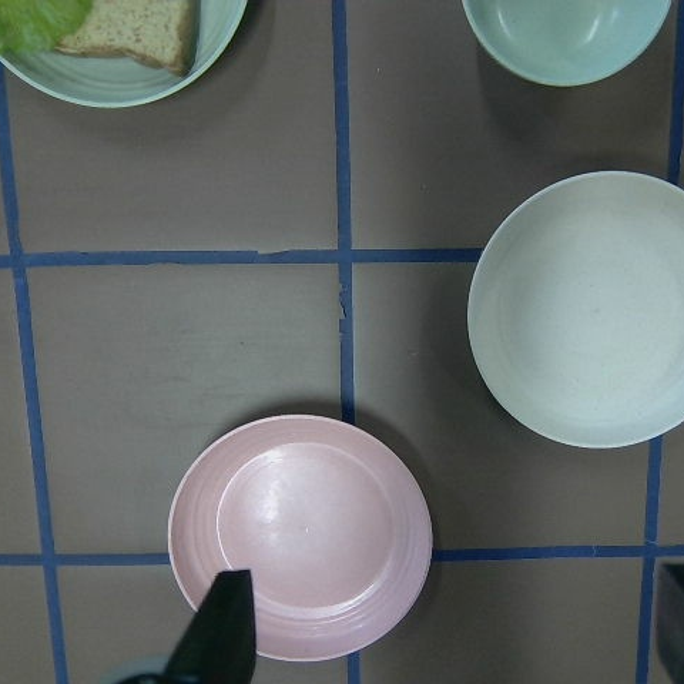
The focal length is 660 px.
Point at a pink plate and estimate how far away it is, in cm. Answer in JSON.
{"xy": [299, 499], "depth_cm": 53.2}
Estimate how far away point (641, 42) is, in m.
0.423
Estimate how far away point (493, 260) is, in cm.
48.1
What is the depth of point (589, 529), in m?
0.538
